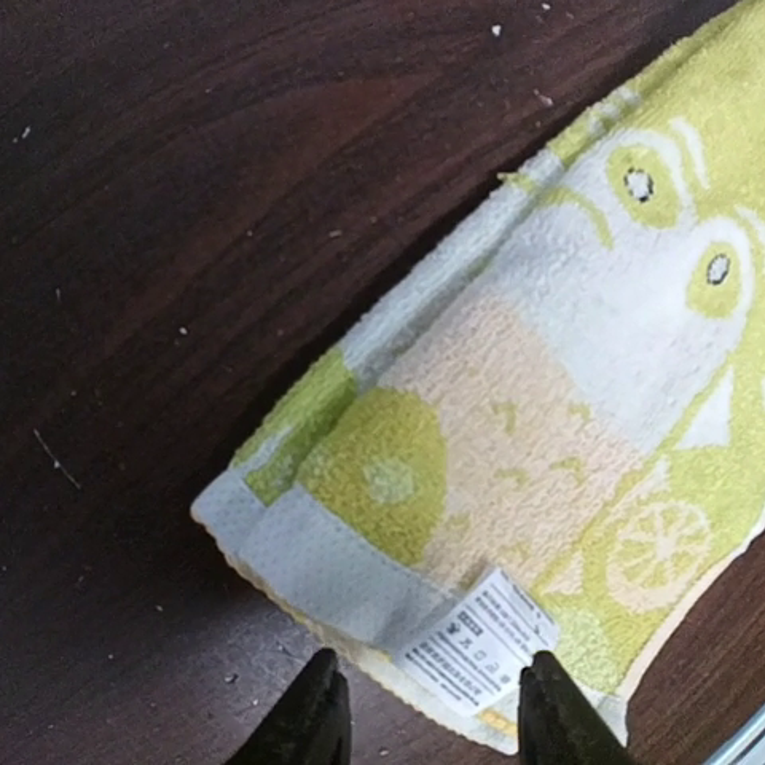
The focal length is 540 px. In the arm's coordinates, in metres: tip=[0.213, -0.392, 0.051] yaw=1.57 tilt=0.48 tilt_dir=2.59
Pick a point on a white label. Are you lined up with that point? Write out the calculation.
White label: at (469, 657)
Spot straight below the gripper: (409, 631)
Offset right in the picture ≈ 0.014 m
Offset up in the picture ≈ -0.009 m
Picture right, in the arm's axes = (cos(yaw), sin(yaw)) = (cos(1.57), sin(1.57)) = (0.001, 1.000)
Picture up, in the arm's axes = (-sin(yaw), cos(yaw)) = (-1.000, 0.001)
Move = offset right × picture right + offset up × picture up = 0.014 × (0.001, 1.000) + (-0.009) × (-1.000, 0.001) = (0.009, 0.014) m
Goal = tip + move = (0.213, -0.392) + (0.009, 0.014) = (0.222, -0.378) m
Distance to move = √(0.009² + 0.014²) = 0.017 m
Lined up (within 0.02 m)? 0.017 < 0.02, so yes
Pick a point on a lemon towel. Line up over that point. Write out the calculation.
Lemon towel: at (579, 405)
Spot straight below the gripper: (409, 631)
Offset right in the picture ≈ 0.042 m
Offset up in the picture ≈ 0.051 m
Picture right, in the arm's axes = (cos(yaw), sin(yaw)) = (cos(1.57), sin(1.57)) = (0.001, 1.000)
Picture up, in the arm's axes = (-sin(yaw), cos(yaw)) = (-1.000, 0.001)
Move = offset right × picture right + offset up × picture up = 0.042 × (0.001, 1.000) + 0.051 × (-1.000, 0.001) = (-0.051, 0.042) m
Goal = tip + move = (0.213, -0.392) + (-0.051, 0.042) = (0.162, -0.350) m
Distance to move = √((-0.051)² + 0.042²) = 0.066 m
Lined up before the move (within 0.02 m)? 0.066 ≥ 0.02, so no
